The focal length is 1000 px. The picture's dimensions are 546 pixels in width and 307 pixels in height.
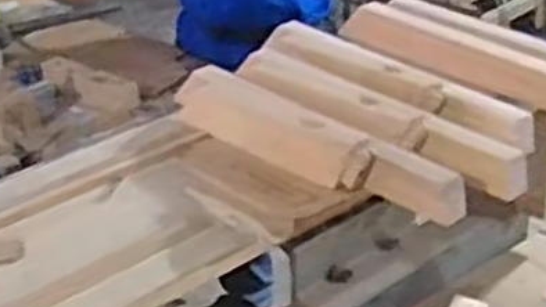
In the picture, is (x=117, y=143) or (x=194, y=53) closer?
(x=117, y=143)

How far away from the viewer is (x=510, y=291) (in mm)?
1322

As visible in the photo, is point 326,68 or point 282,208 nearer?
point 282,208

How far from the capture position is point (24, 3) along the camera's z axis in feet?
6.668

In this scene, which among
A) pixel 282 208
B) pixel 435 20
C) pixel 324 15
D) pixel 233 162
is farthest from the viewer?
pixel 324 15

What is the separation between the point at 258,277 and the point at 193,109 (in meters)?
1.077

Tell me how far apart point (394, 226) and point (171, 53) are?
67.9cm

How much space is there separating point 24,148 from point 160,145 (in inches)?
16.44

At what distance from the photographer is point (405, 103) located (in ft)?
3.706

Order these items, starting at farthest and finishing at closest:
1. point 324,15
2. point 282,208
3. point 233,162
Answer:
1. point 324,15
2. point 233,162
3. point 282,208

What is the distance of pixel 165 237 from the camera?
38.23 inches

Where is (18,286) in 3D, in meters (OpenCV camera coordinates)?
(-0.246, 0.129, 0.960)

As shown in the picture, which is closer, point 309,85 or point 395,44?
point 309,85

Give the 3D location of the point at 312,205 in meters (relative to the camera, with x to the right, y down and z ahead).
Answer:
(0.040, 0.052, 1.012)

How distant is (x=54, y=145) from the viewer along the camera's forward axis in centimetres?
151.4

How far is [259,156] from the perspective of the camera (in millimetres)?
1118

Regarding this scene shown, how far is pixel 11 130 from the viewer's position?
59.49 inches

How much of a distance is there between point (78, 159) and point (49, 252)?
182 mm

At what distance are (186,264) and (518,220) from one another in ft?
2.037

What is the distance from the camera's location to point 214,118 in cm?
118.2

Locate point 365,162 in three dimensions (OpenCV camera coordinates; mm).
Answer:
(93, 9, 1026)

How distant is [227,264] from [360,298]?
29.8cm

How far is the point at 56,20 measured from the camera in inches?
81.44
